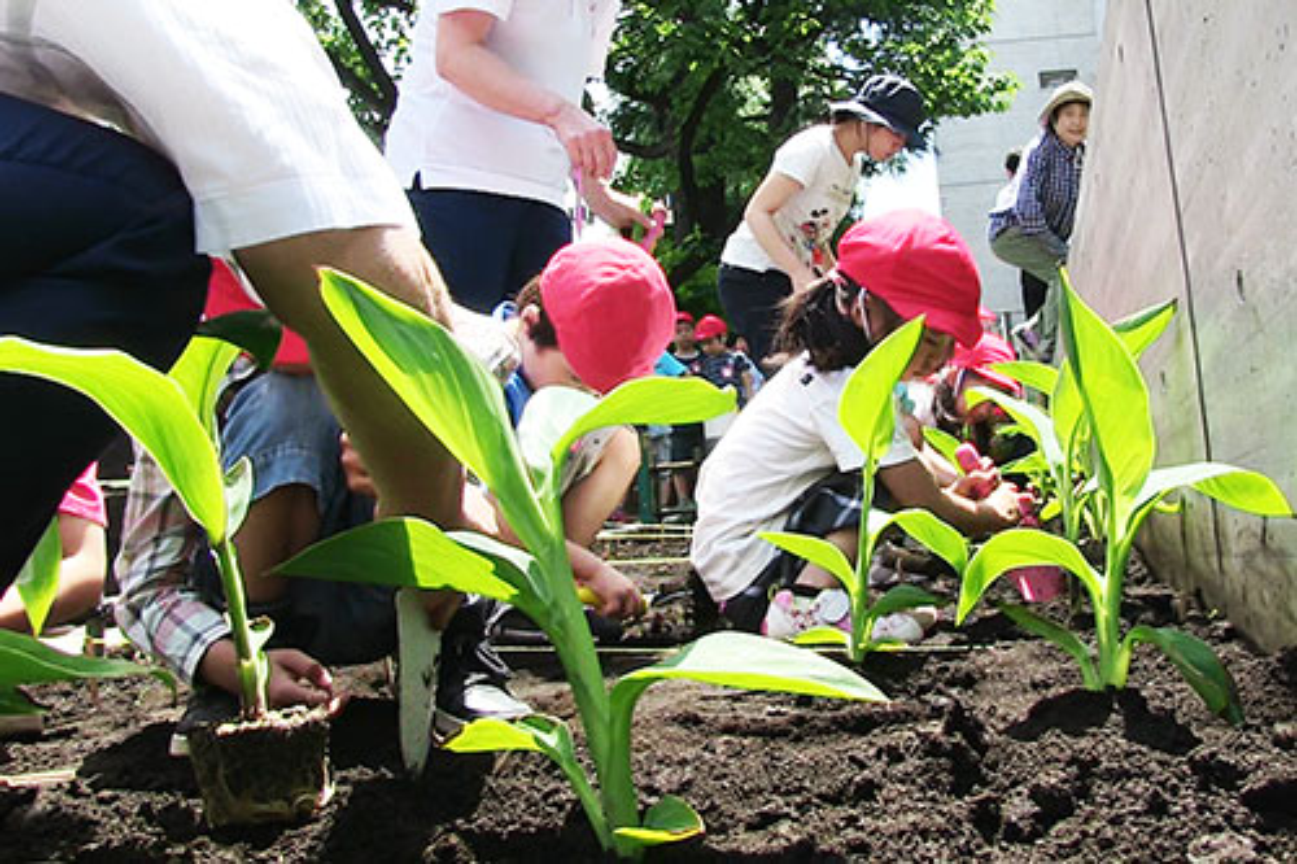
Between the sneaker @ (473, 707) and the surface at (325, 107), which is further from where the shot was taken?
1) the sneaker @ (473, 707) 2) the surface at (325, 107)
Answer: 1
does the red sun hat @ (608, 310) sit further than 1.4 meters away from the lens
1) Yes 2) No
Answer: 1
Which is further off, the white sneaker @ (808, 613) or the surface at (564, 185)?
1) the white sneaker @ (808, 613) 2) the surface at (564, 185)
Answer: 2
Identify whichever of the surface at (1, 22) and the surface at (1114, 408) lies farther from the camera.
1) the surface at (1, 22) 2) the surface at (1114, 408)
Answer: 2
